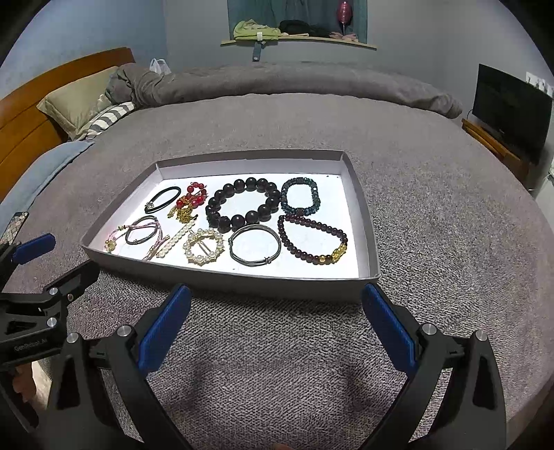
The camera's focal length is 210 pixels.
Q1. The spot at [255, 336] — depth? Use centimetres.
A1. 14.5 cm.

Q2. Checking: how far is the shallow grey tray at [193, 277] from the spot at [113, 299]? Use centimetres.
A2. 10.8 cm.

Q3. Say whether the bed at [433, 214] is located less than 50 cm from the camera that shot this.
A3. Yes.

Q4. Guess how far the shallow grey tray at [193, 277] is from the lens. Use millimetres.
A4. 143 mm.

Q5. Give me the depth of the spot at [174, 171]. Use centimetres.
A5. 30.3 cm.

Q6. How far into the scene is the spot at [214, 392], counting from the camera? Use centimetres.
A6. 12.2 cm.

